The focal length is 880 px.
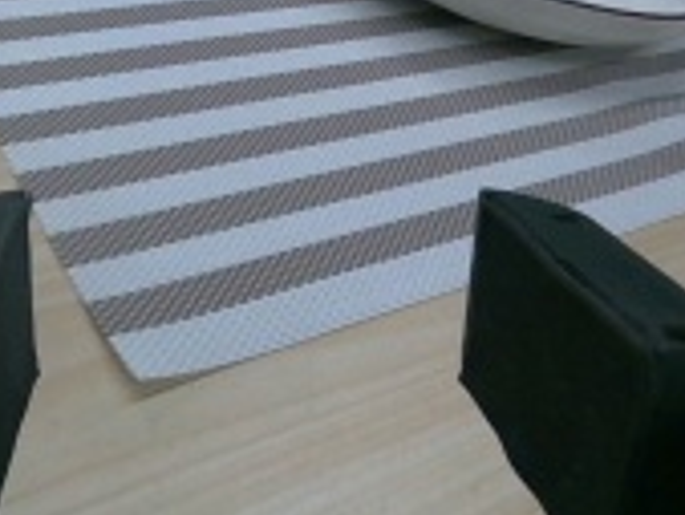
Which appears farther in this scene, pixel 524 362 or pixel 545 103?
pixel 545 103

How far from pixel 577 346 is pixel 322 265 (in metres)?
0.144

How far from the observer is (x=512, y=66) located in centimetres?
33.1

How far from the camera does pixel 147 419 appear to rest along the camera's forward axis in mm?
179

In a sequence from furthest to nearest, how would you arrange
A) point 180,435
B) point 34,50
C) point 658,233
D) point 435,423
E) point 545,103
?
point 545,103 > point 658,233 > point 34,50 > point 435,423 > point 180,435

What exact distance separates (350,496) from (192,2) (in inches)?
7.25

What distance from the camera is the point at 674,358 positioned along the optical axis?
7.6 centimetres

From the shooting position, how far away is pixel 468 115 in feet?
0.979

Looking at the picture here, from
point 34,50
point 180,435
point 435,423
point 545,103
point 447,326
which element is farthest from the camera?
point 545,103

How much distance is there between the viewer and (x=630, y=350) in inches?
3.09

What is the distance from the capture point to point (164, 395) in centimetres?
18.5

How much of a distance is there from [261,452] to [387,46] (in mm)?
176

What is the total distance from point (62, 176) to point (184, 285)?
45 millimetres

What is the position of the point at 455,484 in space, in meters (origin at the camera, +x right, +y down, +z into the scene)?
(0.023, 0.047, 0.196)

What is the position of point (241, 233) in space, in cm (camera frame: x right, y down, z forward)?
(-2.7, -0.6, 22.6)

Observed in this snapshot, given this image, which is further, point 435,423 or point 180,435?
point 435,423

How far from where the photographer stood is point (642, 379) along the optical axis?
0.077 metres

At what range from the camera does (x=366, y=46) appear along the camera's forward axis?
1.017 feet

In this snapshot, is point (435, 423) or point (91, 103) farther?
point (91, 103)

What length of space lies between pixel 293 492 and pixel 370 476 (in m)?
0.018

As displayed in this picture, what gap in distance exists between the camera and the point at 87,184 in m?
0.219

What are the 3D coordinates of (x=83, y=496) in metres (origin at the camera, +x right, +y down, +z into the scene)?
(-0.049, 0.045, 0.163)

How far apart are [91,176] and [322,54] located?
10.6 centimetres
